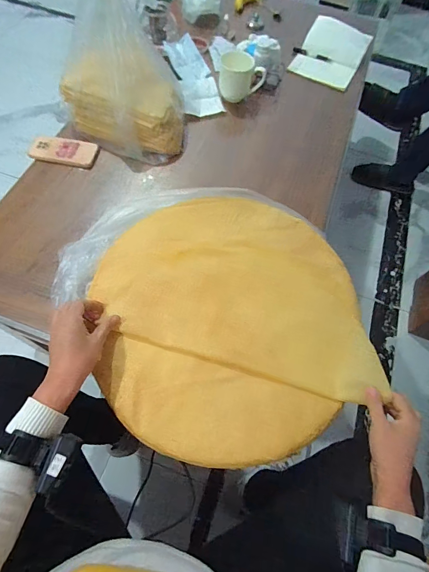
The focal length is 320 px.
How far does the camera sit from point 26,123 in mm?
1763

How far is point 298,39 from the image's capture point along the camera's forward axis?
1186mm

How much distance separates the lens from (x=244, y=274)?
2.139ft

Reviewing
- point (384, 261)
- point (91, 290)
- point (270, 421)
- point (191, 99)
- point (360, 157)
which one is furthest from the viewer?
point (360, 157)

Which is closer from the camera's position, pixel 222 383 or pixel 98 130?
pixel 222 383

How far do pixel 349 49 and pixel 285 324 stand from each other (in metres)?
1.03

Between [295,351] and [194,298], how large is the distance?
0.699 feet

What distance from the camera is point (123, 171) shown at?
0.84 meters

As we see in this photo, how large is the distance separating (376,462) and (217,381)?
267 mm

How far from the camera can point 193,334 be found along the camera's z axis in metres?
0.58

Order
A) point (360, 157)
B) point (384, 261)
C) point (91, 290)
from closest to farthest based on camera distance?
point (91, 290) < point (384, 261) < point (360, 157)

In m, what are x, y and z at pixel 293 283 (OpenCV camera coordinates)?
(0.160, -0.004, 0.654)

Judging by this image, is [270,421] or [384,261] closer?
[270,421]

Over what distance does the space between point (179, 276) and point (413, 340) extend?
3.074 ft

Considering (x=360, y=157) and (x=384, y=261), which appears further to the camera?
(x=360, y=157)

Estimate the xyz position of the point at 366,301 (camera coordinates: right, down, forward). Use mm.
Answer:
(596, 60, 1271)

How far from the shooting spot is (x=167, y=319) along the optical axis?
0.60 m

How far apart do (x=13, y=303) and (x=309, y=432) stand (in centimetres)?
63.4

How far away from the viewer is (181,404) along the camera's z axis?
0.54m

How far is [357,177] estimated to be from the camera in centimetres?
154.4

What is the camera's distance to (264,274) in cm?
65.9

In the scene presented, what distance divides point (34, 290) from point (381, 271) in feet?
4.07

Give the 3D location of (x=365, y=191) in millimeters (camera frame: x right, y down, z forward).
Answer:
(716, -448, 1533)
